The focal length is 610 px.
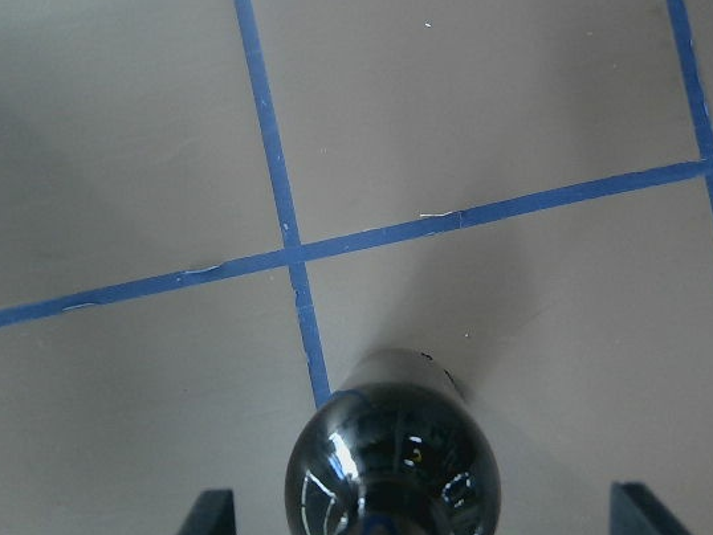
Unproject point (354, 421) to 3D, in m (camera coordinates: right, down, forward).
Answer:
(-0.001, 0.050, 0.197)

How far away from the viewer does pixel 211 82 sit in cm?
36.5

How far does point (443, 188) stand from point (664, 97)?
13.4cm

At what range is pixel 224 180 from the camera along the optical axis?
0.364 m

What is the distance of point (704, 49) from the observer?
0.337 metres

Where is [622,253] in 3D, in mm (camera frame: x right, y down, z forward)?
(150, -8, 341)

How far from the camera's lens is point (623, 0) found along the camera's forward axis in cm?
34.2

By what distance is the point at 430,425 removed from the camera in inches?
7.73

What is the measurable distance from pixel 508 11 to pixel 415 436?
263 mm

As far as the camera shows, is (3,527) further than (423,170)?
Yes

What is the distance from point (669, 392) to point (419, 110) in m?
0.214

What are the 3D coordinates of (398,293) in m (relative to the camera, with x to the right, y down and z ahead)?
(0.024, 0.015, 0.353)

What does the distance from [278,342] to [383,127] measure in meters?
0.139

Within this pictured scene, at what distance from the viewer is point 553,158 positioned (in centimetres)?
34.5

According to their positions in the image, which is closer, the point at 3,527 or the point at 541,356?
the point at 541,356

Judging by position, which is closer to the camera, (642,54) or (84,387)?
(642,54)

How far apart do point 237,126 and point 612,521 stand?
29.3 centimetres

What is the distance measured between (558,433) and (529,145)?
16.5 centimetres

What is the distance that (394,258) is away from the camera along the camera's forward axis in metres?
0.353

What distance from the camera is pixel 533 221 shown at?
34.6 centimetres

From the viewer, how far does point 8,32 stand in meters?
0.377
